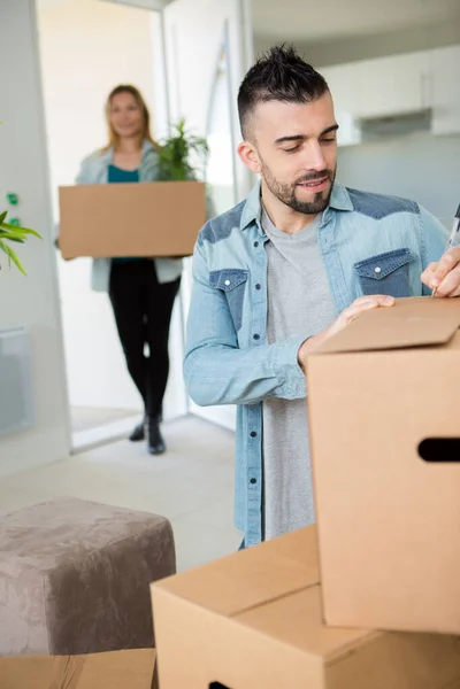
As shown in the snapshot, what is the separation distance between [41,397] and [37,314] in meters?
0.39

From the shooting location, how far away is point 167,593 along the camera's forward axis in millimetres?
812

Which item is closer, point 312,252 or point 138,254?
point 312,252

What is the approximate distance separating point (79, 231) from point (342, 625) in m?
3.00

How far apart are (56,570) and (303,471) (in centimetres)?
56

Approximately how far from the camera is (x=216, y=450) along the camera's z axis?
3.96m

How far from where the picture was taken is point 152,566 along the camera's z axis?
1.82 meters

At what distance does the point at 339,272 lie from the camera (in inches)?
55.1

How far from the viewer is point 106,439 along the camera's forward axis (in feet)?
13.9

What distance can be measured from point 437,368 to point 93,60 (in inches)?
182

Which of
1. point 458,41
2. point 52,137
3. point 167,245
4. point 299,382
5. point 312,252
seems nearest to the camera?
point 299,382

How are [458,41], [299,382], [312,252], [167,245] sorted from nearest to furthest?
[299,382] → [312,252] → [458,41] → [167,245]

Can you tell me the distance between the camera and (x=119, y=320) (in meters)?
3.85

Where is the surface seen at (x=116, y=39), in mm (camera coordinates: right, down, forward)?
(-645, -1739, 4797)

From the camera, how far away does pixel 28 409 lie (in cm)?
380

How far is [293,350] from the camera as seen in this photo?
46.2 inches

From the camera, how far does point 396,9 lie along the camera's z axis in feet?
9.53

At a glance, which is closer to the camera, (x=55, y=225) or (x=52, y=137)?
(x=55, y=225)

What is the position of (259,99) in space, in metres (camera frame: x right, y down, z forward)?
(0.05, -0.40, 1.37)

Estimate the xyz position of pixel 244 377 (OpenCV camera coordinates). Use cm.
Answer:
(2, 5, 126)

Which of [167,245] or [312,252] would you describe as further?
[167,245]

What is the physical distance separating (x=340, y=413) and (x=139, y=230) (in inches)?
114

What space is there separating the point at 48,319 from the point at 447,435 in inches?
133
